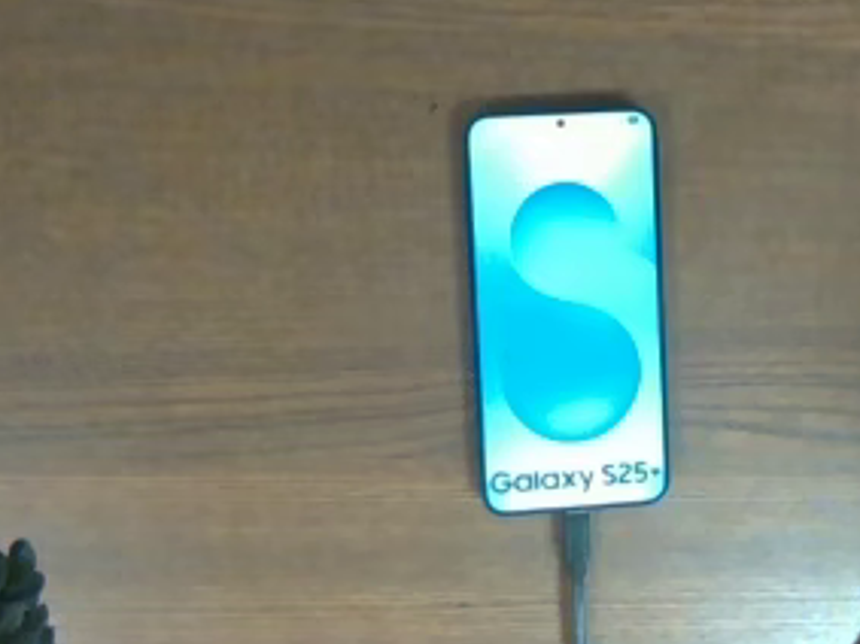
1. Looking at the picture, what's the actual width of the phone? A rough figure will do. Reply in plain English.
To grasp the phone, the gripper must open about 7 cm.
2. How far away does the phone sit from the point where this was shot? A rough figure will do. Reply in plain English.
The phone has a depth from the camera of 39 cm.
